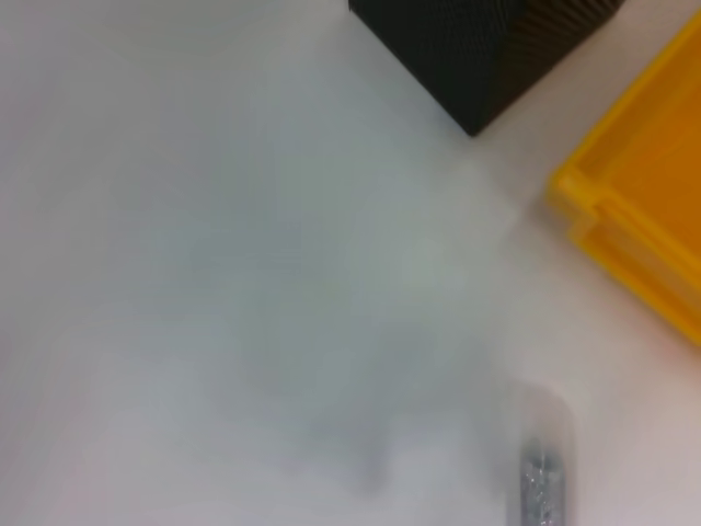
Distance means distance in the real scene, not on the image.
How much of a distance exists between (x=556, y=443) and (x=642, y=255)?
0.075 metres

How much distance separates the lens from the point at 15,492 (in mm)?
238

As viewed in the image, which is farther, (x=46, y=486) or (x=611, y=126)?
(x=46, y=486)

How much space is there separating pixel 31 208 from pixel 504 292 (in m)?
0.178

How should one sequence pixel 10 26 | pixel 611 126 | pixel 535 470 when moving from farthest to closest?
pixel 10 26, pixel 535 470, pixel 611 126

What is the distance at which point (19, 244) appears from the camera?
249 mm

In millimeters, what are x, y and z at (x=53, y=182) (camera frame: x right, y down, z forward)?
(-114, -31, 252)

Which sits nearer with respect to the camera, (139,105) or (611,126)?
(611,126)

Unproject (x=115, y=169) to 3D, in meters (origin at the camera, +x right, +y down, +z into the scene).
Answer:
(-0.091, -0.036, 0.251)

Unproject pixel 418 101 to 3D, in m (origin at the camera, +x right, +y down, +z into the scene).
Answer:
(0.023, -0.061, 0.247)

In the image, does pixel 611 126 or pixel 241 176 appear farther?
pixel 241 176

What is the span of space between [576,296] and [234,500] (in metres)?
0.139

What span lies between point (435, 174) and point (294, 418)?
10.1cm

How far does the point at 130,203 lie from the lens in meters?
0.249

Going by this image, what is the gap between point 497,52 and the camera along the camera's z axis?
0.187 meters

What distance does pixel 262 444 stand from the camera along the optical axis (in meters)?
0.235

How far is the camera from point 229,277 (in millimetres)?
243

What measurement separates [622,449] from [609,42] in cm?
14.6

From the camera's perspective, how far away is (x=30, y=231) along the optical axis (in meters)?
0.250

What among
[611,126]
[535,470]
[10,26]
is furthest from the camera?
[10,26]

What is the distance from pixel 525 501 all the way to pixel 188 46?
8.09 inches

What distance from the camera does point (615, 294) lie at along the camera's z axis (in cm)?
23.4

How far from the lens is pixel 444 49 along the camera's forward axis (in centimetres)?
21.2
